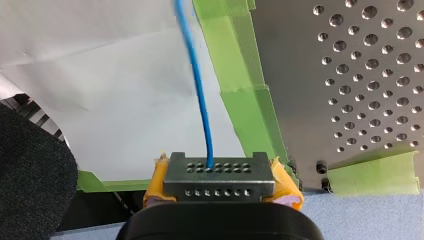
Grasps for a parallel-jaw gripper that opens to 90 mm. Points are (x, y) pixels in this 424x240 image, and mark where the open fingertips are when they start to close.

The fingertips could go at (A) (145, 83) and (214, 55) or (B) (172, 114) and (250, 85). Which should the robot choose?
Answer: B

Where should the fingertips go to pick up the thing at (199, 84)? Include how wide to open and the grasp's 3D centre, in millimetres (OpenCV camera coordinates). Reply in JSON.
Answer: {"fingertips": [[190, 82], [214, 127]], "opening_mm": 41, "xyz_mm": [-7, -15, 203]}

